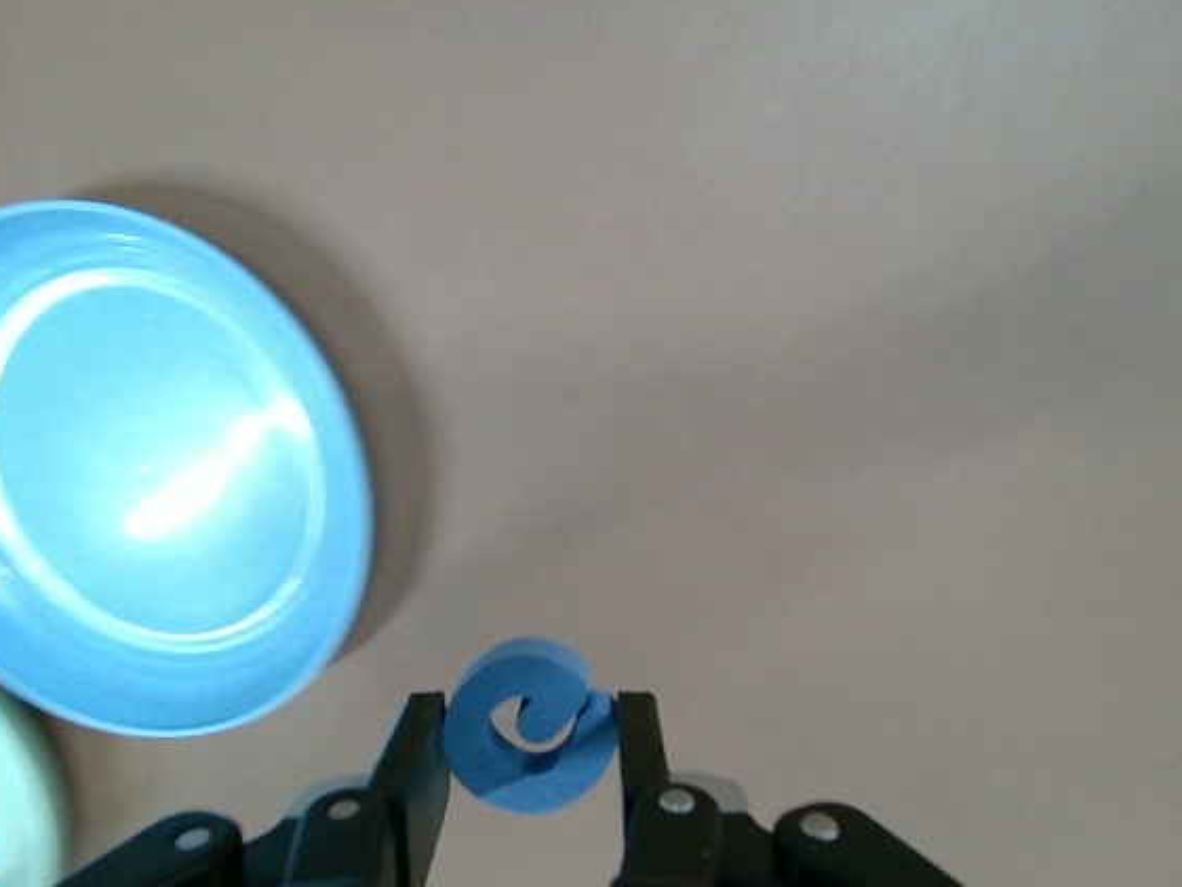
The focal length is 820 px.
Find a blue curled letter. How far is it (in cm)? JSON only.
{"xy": [532, 727], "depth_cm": 14.7}
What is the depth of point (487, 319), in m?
0.271
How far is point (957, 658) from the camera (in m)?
0.276
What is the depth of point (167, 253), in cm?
26.6
